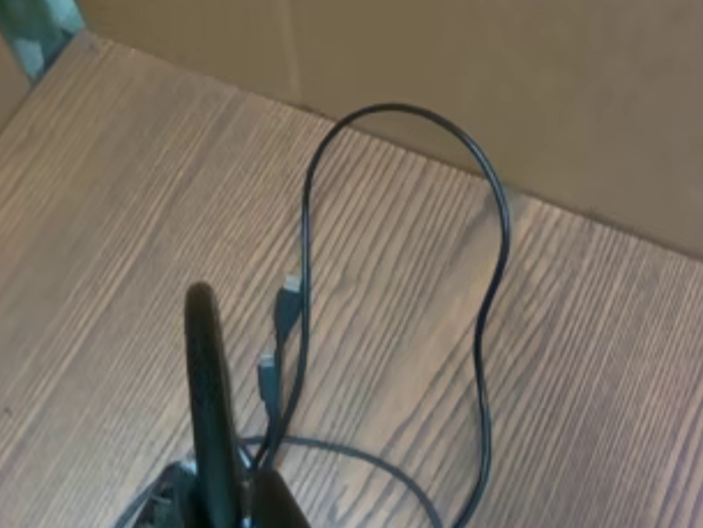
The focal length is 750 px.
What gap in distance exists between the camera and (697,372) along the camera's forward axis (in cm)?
49.9

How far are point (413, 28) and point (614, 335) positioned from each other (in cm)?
23.4

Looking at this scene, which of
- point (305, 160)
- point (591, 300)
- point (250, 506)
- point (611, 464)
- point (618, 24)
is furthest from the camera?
point (305, 160)

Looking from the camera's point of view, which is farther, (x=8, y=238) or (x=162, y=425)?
(x=8, y=238)

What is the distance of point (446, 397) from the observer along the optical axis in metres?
0.496

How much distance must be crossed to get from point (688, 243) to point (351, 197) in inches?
8.73

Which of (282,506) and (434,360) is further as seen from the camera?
(434,360)

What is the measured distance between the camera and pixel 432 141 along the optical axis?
1.791 feet

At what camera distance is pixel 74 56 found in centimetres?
61.6

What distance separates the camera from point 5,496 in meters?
0.474

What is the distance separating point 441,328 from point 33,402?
284 mm

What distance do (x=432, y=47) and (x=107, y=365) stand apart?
0.302m

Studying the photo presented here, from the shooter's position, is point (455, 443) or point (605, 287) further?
point (605, 287)

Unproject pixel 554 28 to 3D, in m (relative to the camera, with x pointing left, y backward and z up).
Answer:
(-0.103, -0.400, 0.122)

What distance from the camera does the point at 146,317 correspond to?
0.521 m

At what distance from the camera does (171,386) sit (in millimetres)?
501

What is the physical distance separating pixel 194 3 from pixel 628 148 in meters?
0.303

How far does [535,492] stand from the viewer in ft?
1.552

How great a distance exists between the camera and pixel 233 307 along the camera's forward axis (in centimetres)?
52.2

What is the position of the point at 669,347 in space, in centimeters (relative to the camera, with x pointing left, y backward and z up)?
(-19.7, -50.5, -5.1)

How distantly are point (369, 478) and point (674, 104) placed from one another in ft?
0.900

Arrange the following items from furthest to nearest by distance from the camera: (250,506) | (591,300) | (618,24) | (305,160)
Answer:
(305,160) → (591,300) → (618,24) → (250,506)

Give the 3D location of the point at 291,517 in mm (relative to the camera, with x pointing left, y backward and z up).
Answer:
(6, -79, -26)
